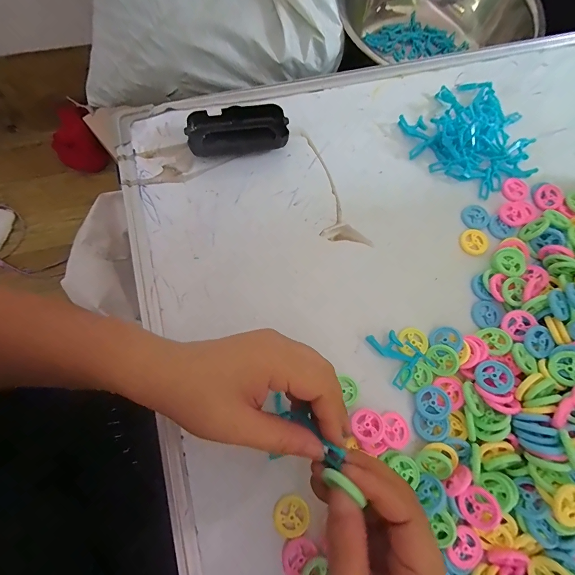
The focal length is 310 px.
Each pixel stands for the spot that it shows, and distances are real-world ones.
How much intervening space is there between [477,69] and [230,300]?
1.488ft

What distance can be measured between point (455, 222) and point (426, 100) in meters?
0.177

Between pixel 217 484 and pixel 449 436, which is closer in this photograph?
pixel 449 436

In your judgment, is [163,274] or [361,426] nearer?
[361,426]

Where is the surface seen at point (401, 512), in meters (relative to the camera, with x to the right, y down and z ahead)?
(0.063, 0.123, 0.170)

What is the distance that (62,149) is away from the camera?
0.933m

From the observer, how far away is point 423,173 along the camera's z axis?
372 mm

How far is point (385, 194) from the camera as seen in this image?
0.367 metres

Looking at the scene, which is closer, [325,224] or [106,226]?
[325,224]

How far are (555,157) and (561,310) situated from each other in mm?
225

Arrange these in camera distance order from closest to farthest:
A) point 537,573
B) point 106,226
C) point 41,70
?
1. point 537,573
2. point 106,226
3. point 41,70

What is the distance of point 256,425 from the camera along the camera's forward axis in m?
0.199

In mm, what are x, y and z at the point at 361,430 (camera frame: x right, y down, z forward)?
(66, 128, 277)

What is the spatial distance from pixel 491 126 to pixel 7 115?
4.327 ft

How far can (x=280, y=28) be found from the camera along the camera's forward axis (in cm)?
51.7

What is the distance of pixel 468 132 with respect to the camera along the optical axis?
0.352 metres

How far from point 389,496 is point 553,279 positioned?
29.3cm

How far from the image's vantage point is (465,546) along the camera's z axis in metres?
0.251

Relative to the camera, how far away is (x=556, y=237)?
1.068ft

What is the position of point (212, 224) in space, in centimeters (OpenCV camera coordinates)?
(-8.2, -6.9, 33.9)

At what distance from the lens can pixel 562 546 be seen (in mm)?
245

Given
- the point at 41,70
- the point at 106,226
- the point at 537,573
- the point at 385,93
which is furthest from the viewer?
the point at 41,70
